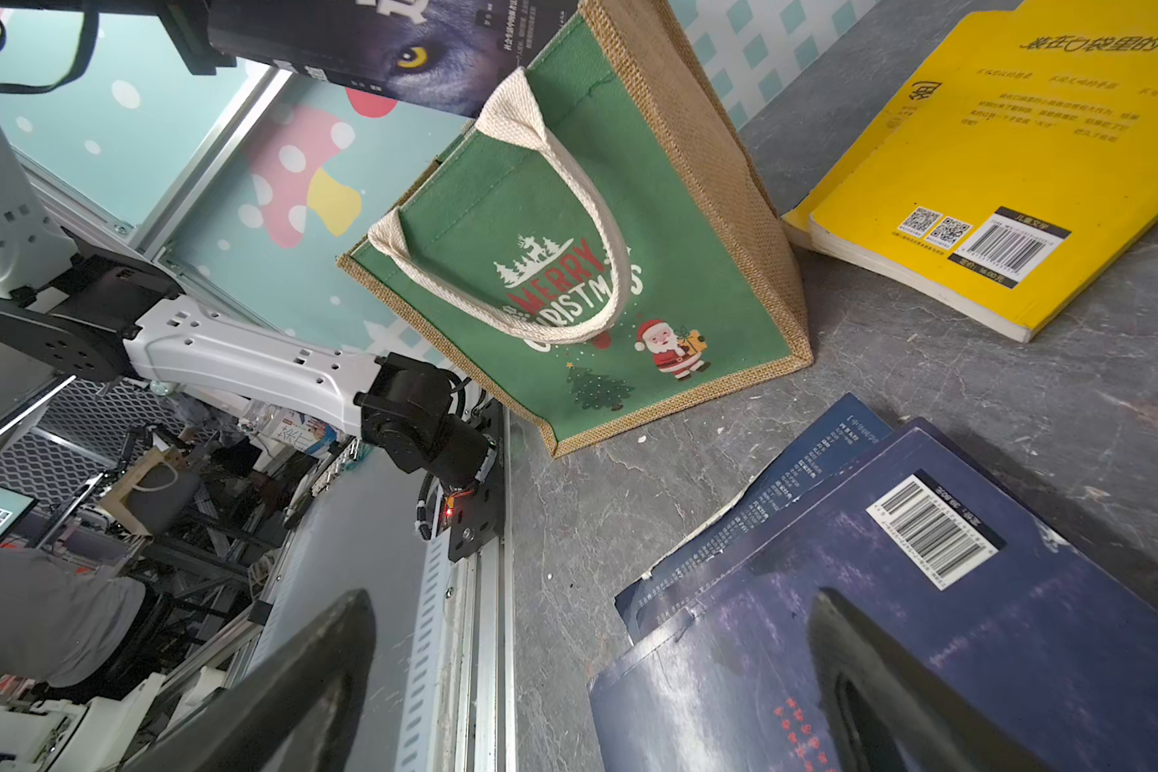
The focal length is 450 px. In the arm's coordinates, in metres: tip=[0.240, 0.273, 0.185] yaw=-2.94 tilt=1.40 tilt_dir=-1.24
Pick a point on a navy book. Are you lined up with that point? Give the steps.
Navy book: pixel (930, 575)
Where the gripper would land if lowered straight down: (821, 767)
Error right in the picture ≈ 0.062 m
Error up in the picture ≈ 0.048 m
Picture right, in the arm's axes = (cos(yaw), sin(yaw)) = (cos(-2.94), sin(-2.94)) = (-0.980, -0.200)
Picture up, in the arm's axes = (-sin(yaw), cos(yaw)) = (0.200, -0.980)
Move = error right × picture right + error up × picture up = 0.062 × (-0.980, -0.200) + 0.048 × (0.200, -0.980) = (-0.051, -0.059) m
New position = tip + move = (0.240, 0.273) + (-0.051, -0.059) = (0.189, 0.214) m
Length of the move = √((-0.051)² + (-0.059)²) = 0.078 m
Lined up (within 0.02 m)? 0.078 ≥ 0.02, so no
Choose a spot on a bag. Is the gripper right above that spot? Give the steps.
Bag: pixel (525, 267)
Where the gripper would land if lowered straight down: (821, 767)
Error right in the picture ≈ -0.061 m
Error up in the picture ≈ 0.231 m
Picture right, in the arm's axes = (cos(yaw), sin(yaw)) = (cos(-2.94), sin(-2.94)) = (-0.980, -0.200)
Picture up, in the arm's axes = (-sin(yaw), cos(yaw)) = (0.200, -0.980)
Move = error right × picture right + error up × picture up = -0.061 × (-0.980, -0.200) + 0.231 × (0.200, -0.980) = (0.106, -0.214) m
New position = tip + move = (0.240, 0.273) + (0.106, -0.214) = (0.346, 0.059) m
Length of the move = √(0.106² + (-0.214)²) = 0.239 m
Lined up (within 0.02 m)? 0.239 ≥ 0.02, so no
